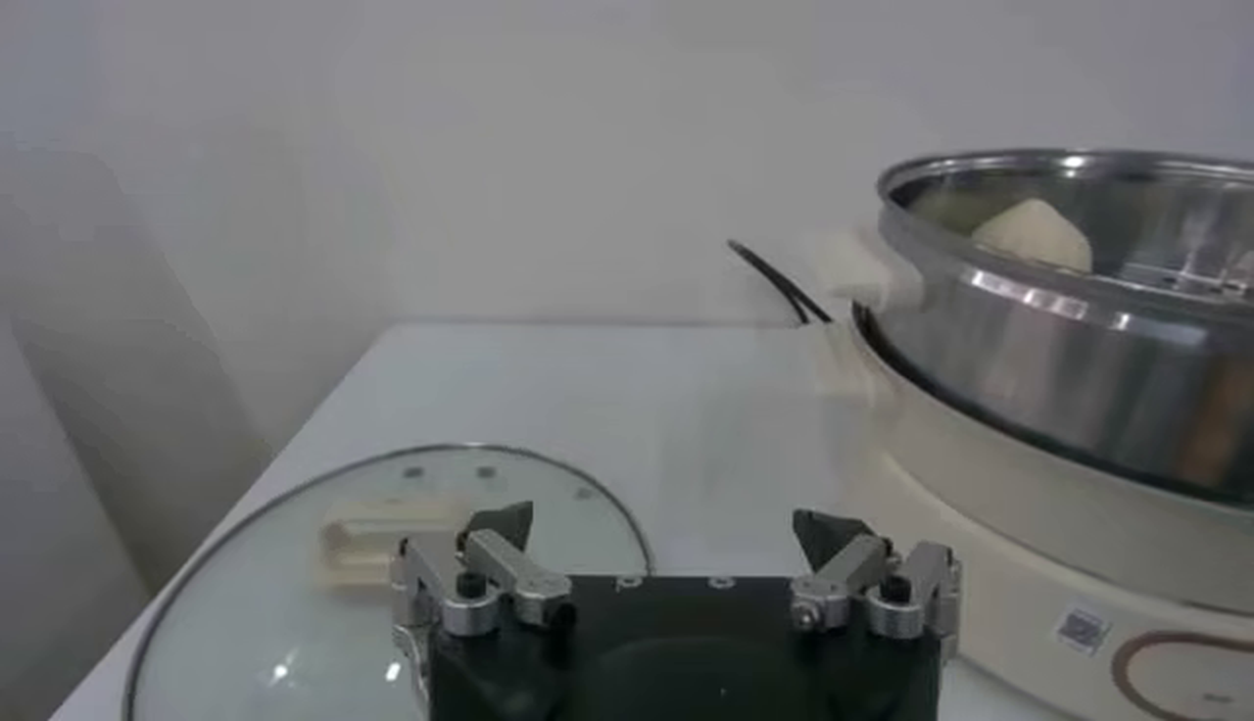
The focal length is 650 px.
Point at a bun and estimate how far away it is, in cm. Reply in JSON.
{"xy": [1039, 234], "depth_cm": 38.7}
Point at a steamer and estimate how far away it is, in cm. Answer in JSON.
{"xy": [1098, 351], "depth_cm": 23.6}
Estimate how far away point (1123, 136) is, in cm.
60.5
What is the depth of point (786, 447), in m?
0.526
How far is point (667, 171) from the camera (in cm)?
63.9
